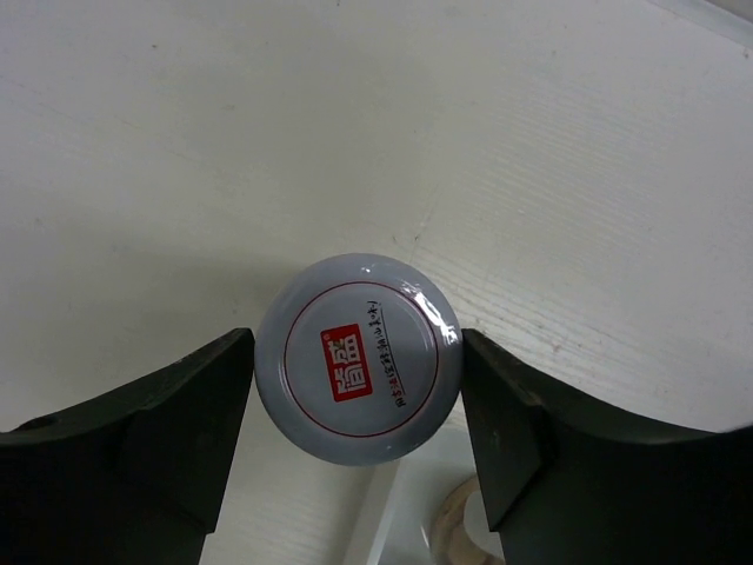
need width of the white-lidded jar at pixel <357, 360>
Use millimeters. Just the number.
60
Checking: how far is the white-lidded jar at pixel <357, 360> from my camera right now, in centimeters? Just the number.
13.2
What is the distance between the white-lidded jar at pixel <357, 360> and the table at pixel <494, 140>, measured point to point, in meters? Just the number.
0.161
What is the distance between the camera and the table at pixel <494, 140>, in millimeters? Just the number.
239
